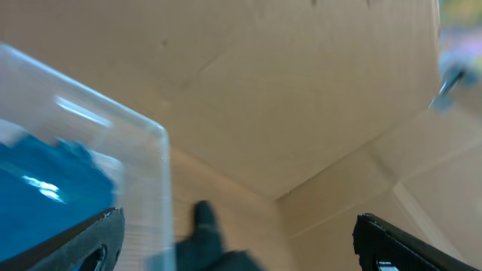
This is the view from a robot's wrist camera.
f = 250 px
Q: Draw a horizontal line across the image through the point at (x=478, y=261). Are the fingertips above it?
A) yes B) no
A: A
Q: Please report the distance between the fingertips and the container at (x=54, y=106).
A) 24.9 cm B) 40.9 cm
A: B
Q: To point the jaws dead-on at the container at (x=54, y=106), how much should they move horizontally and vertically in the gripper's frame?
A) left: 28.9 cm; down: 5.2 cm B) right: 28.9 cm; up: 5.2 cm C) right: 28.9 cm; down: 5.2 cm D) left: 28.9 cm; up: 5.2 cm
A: A
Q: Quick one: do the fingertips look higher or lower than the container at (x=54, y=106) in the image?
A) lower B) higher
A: A
